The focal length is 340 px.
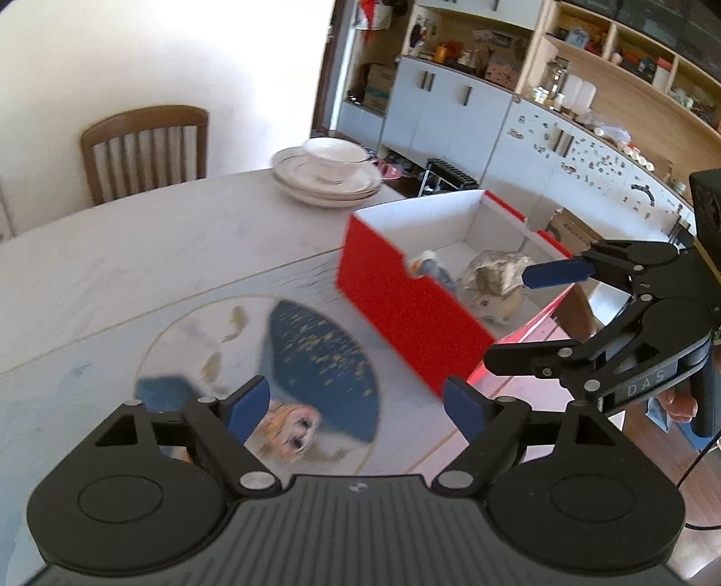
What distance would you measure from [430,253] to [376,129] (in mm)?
2601

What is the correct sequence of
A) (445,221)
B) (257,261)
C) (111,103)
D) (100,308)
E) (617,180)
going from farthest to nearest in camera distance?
(617,180) > (111,103) > (445,221) > (257,261) > (100,308)

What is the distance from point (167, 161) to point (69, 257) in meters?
0.773

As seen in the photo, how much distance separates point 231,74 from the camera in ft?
3.083

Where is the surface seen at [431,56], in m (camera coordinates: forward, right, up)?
(2.066, 0.566, 1.893)

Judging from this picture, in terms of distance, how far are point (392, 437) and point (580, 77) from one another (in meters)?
2.339

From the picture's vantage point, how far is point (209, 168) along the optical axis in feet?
3.776

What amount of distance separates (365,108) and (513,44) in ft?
4.526

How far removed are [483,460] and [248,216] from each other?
0.510m

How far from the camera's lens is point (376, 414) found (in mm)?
312

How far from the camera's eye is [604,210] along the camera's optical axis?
1437 mm

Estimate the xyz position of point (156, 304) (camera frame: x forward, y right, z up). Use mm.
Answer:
(347, -236, -4)

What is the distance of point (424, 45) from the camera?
206.6cm

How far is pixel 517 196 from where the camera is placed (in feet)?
6.077

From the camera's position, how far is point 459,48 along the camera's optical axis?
1.970 metres

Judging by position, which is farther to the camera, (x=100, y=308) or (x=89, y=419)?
(x=100, y=308)

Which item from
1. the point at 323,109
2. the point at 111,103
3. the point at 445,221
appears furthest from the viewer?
the point at 323,109

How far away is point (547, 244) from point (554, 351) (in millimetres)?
367

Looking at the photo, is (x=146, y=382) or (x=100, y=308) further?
(x=100, y=308)

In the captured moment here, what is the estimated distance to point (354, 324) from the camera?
390 millimetres

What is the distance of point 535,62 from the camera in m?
1.445

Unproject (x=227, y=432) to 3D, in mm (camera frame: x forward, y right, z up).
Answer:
(78, -33, -34)

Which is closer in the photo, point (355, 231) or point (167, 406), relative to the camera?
point (167, 406)
